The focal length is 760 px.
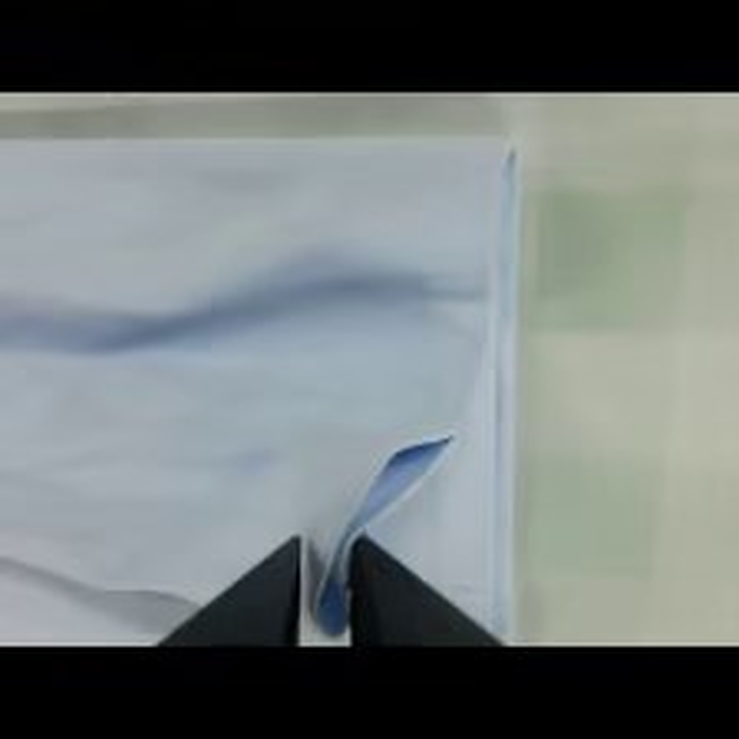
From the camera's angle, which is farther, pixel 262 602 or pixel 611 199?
pixel 611 199

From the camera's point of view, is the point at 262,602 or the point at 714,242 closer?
the point at 262,602

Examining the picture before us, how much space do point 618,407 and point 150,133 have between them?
0.171m

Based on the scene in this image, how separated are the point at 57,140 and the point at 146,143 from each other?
3.3 cm

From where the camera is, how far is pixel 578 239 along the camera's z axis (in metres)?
0.218

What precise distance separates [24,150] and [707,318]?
0.732 ft

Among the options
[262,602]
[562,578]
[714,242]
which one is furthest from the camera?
[562,578]

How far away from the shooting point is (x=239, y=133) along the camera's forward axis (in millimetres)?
237

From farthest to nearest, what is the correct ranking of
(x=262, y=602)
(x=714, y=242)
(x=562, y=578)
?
1. (x=562, y=578)
2. (x=714, y=242)
3. (x=262, y=602)

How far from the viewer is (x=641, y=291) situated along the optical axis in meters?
0.219

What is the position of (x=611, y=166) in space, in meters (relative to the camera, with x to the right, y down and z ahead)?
(0.081, -0.068, 0.211)

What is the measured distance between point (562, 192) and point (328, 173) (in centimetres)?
6.9

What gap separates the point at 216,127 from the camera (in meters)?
0.239

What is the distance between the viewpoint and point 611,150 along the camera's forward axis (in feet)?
0.688

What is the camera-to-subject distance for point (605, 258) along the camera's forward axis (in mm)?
218

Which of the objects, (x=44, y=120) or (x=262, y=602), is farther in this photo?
(x=44, y=120)

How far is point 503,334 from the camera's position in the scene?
231mm

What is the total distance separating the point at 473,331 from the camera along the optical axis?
0.746 feet

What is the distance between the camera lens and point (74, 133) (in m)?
0.252

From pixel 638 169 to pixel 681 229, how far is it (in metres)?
0.020

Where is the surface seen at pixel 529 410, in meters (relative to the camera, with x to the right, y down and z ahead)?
(0.066, 0.000, 0.239)

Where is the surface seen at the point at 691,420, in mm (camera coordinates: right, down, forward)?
(110, 3, 226)

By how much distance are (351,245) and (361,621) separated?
0.383 ft
